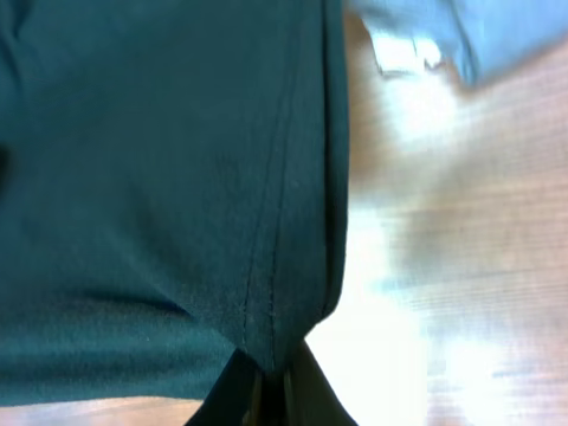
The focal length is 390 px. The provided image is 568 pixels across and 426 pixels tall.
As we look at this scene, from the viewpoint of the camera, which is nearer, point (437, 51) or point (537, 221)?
point (437, 51)

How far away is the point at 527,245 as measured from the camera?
322 mm

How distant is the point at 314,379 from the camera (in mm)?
67

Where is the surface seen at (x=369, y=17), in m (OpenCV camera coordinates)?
(0.066, -0.151, 0.295)

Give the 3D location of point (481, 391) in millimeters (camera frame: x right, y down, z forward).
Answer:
(180, 163, 355)

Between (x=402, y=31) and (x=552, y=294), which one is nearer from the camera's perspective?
(x=402, y=31)

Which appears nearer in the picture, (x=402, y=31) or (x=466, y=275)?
(x=402, y=31)

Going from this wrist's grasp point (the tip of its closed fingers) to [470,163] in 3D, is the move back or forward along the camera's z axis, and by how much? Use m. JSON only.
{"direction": "forward", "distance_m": 0.229}

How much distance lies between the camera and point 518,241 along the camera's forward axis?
0.324m

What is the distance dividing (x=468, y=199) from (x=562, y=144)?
78 millimetres

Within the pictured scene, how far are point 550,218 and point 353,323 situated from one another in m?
0.192

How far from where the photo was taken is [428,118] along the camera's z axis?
12.84 inches

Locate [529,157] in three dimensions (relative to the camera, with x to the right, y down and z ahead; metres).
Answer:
(0.196, -0.044, 0.310)

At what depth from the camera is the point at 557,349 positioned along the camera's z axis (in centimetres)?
33.0

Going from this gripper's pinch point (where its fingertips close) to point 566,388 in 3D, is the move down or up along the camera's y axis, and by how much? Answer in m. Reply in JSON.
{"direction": "down", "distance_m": 0.116}

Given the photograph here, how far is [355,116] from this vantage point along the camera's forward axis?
0.343 m

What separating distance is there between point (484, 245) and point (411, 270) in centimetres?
6.4

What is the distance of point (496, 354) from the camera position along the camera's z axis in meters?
0.345

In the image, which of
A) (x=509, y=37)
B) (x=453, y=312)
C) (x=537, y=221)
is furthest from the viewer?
(x=453, y=312)

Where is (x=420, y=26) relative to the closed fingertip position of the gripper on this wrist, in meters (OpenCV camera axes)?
(0.096, -0.161, 0.166)

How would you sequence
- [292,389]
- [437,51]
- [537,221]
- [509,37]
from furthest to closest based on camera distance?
1. [537,221]
2. [437,51]
3. [509,37]
4. [292,389]

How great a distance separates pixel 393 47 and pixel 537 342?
27.6 centimetres

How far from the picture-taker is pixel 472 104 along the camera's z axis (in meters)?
0.315

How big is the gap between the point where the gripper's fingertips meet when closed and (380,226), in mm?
276

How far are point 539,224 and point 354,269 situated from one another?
0.157 m

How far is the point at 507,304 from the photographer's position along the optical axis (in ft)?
1.099

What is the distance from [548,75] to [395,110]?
0.371 ft
